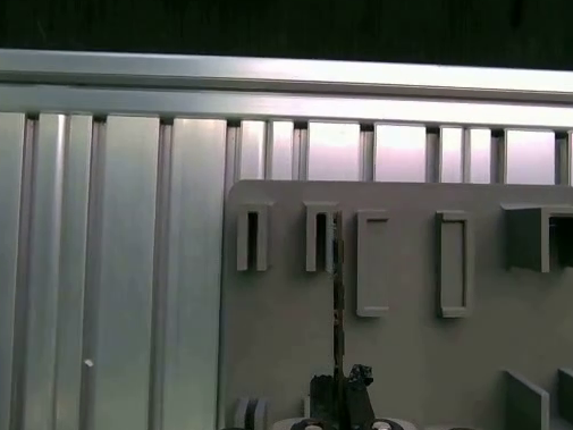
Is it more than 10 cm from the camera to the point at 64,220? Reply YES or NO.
YES
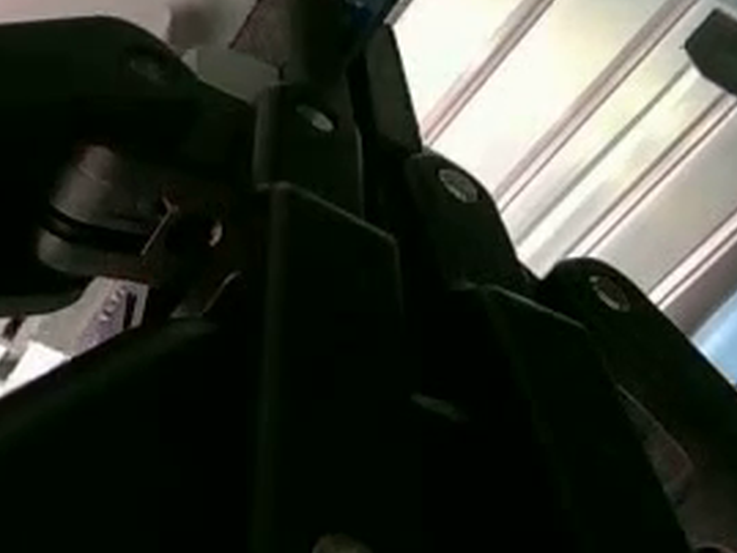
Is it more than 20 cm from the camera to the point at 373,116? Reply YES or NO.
NO
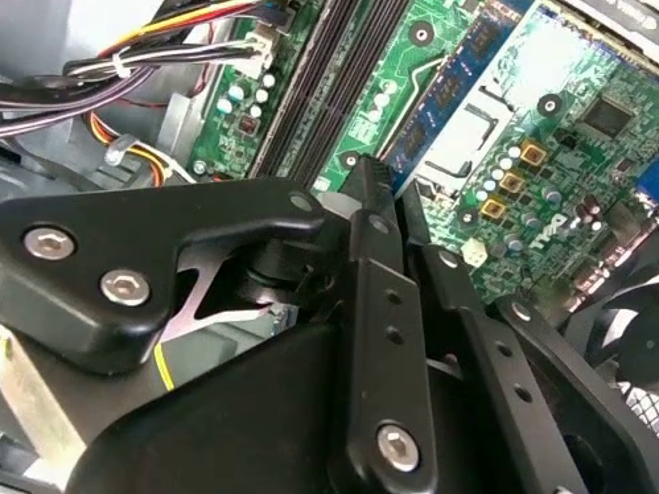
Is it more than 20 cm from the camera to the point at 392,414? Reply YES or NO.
NO
